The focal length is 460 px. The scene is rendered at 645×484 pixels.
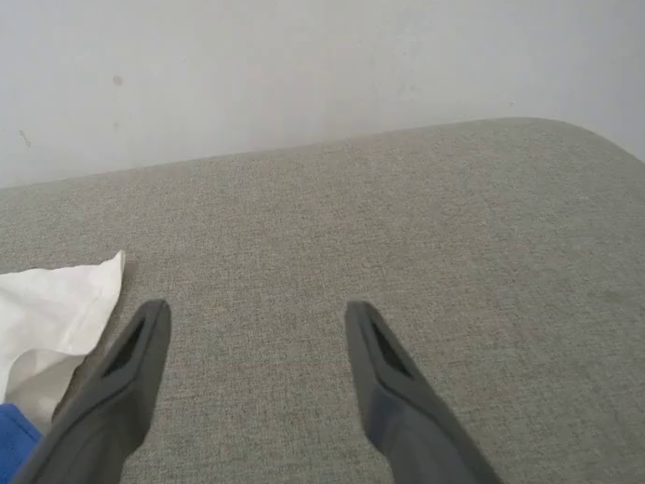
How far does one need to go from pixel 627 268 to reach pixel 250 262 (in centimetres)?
20.6

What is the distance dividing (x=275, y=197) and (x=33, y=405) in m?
0.199

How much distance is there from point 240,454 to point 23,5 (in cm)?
45.2

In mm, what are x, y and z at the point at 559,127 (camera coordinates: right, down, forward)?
(204, -100, 431)

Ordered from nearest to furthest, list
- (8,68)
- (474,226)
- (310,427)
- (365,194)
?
1. (310,427)
2. (474,226)
3. (365,194)
4. (8,68)

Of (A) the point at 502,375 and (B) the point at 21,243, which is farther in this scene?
(B) the point at 21,243

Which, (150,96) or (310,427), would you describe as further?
(150,96)

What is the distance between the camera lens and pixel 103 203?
33.2 centimetres

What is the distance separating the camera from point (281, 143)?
0.534 meters

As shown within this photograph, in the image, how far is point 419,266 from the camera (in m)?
0.265

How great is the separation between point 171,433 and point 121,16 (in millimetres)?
401

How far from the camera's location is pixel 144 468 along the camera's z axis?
0.170 metres

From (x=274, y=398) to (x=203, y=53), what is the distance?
380 mm

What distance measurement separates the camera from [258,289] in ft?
0.815

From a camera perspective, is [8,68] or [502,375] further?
[8,68]

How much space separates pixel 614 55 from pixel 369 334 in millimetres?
573

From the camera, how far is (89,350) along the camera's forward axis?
0.206 m

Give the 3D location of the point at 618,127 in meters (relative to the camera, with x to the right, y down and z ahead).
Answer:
(0.348, -0.135, 0.592)

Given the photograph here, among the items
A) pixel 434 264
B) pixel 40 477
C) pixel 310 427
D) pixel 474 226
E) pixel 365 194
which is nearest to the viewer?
pixel 40 477

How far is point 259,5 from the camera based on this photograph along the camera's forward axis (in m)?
0.437

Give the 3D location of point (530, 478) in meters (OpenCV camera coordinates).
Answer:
(0.075, 0.087, 0.175)

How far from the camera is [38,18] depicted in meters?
0.406

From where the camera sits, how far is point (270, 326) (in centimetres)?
22.8
